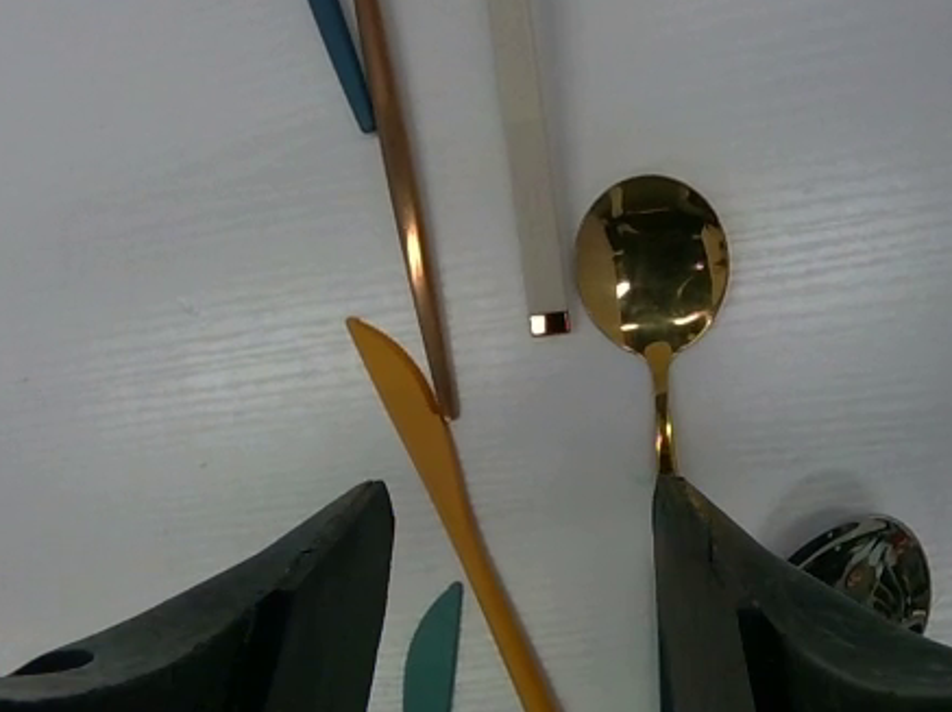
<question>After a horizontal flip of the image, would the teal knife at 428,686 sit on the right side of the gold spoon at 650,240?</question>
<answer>Yes</answer>
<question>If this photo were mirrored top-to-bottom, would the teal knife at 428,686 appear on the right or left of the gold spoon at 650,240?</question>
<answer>Left</answer>
